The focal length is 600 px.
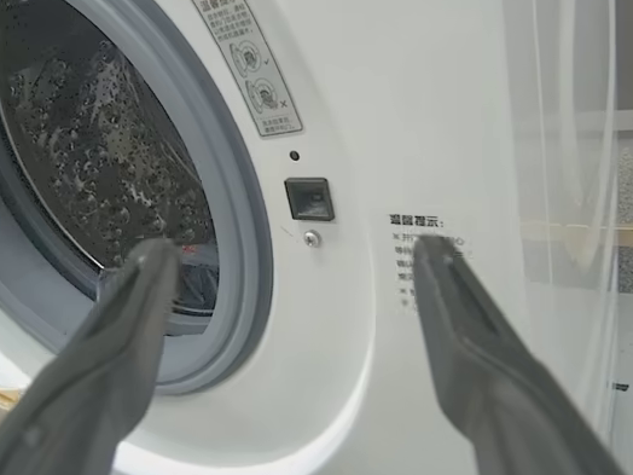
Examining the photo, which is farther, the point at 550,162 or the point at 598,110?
the point at 598,110

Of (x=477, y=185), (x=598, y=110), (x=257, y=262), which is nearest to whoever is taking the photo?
(x=477, y=185)

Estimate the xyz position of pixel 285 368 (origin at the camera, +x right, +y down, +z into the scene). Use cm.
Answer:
(-1.9, 7.6, 35.8)

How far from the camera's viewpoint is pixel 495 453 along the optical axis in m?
0.075

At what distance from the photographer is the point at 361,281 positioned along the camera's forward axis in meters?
0.290

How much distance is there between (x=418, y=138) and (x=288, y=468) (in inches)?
10.01

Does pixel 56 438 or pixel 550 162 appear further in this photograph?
pixel 550 162

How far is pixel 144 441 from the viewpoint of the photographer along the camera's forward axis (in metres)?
0.485

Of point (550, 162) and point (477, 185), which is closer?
point (477, 185)

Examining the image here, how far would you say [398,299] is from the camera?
0.265m

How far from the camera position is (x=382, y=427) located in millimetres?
312

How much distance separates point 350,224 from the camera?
0.277m

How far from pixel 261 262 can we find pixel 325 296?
39 mm

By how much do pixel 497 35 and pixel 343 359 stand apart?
0.632 feet

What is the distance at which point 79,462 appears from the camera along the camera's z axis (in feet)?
0.234

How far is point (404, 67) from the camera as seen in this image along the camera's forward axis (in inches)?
8.32

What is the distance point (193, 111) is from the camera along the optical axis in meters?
0.282

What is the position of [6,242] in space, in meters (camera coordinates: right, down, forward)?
(-0.258, 0.004, 0.485)

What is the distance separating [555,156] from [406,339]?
10.6 cm

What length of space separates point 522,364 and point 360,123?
0.163 meters

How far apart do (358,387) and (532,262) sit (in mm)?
118

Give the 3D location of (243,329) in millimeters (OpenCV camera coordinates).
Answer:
(-43, 53, 353)

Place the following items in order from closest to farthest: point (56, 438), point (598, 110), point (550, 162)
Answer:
point (56, 438), point (550, 162), point (598, 110)
